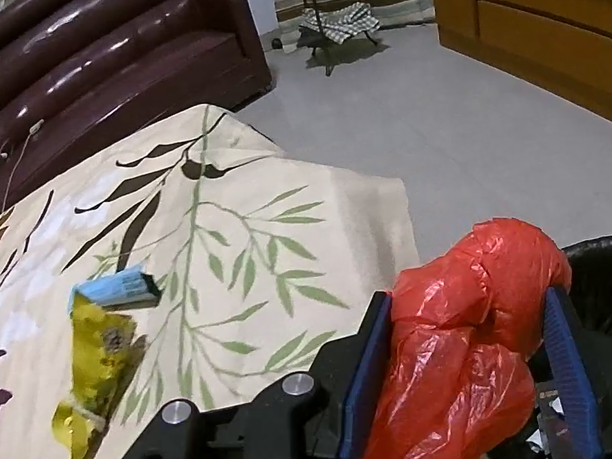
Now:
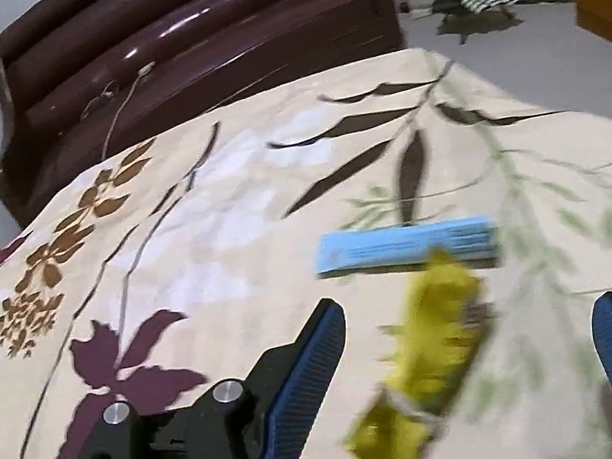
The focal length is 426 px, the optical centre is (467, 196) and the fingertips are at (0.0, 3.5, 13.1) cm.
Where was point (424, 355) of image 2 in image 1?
[80, 369]
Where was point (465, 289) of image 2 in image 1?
[104, 323]
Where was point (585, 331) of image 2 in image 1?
[190, 357]
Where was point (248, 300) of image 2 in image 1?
[36, 337]
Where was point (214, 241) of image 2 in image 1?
[25, 294]
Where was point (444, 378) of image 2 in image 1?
[96, 387]
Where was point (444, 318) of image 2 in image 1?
[93, 343]
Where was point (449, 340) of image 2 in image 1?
[101, 360]
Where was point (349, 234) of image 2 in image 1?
[87, 283]
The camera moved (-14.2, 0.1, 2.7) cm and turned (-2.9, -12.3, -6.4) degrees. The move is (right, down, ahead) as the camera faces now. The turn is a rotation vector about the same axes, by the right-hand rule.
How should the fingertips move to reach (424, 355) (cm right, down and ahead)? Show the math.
In image 1: (80, 369)
Lens distortion: too large to triangulate
Depth: about 13.7 cm
Right of the camera: about -1.5 cm
Down from the camera: about 5.4 cm
From the fingertips = (right, down, depth) - fingertips = (-1.5, 5.4, 13.7) - (0.0, 3.5, 13.1) = (-1.5, 1.9, 0.6) cm
Would closing now pinch that exact spot? no
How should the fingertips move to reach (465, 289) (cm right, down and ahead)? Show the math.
In image 1: (104, 323)
Lens distortion: too large to triangulate
Depth: about 14.4 cm
Right of the camera = (x - centre x) * depth / focal length = (465 - 467) * 14.4 / 426 = -0.1 cm
Down from the camera = (y - centre y) * depth / focal length = (289 - 196) * 14.4 / 426 = 3.1 cm
From the fingertips = (right, down, depth) - fingertips = (-0.1, 3.1, 14.4) - (0.0, 3.5, 13.1) = (-0.1, -0.4, 1.3) cm
Would closing now pinch that exact spot? maybe
